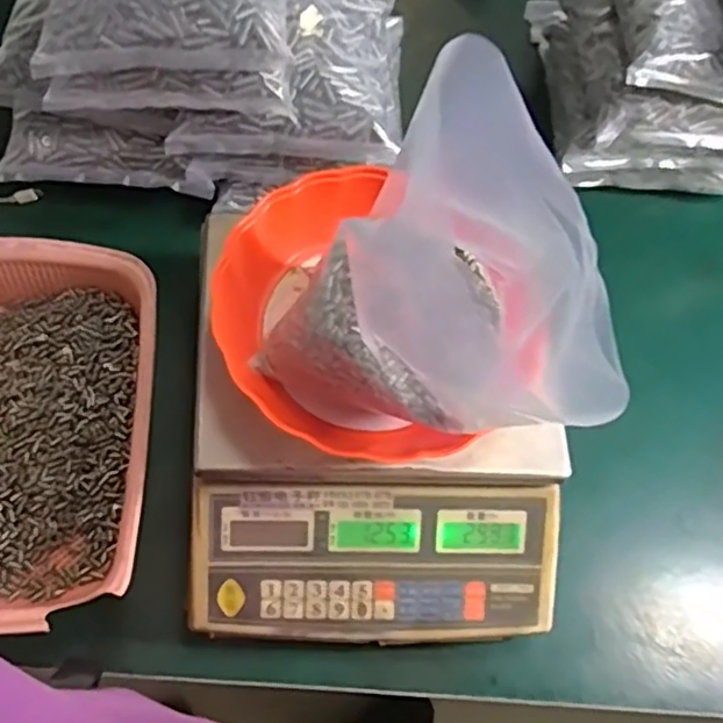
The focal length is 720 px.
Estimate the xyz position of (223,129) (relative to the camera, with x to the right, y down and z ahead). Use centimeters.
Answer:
(-11.3, -18.4, 58.6)

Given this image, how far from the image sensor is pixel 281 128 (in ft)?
1.953

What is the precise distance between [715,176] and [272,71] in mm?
430

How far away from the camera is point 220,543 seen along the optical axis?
473mm

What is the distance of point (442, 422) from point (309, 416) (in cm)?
9.6

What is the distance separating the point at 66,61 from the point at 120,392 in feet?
0.809

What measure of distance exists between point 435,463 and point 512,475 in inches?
2.08

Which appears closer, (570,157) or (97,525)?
(97,525)

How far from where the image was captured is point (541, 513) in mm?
506

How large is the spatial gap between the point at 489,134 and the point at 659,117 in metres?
0.378

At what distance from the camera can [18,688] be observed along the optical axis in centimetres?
22.2

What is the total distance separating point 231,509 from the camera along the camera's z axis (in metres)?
0.475

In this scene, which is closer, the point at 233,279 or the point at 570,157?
the point at 233,279

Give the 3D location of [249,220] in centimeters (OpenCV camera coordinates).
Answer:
(-7.7, -9.3, 48.7)

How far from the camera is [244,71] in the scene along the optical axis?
551mm

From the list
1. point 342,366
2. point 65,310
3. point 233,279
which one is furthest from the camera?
point 65,310

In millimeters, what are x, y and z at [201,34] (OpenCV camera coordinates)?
(-115, -228, 518)

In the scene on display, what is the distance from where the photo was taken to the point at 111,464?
1.771ft

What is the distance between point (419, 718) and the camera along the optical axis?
3.724 ft

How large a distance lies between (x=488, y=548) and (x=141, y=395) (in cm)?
27.2

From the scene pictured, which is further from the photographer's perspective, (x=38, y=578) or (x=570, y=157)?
(x=570, y=157)

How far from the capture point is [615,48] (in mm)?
661

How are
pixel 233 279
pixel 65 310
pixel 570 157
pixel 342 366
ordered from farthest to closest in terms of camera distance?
1. pixel 570 157
2. pixel 65 310
3. pixel 233 279
4. pixel 342 366
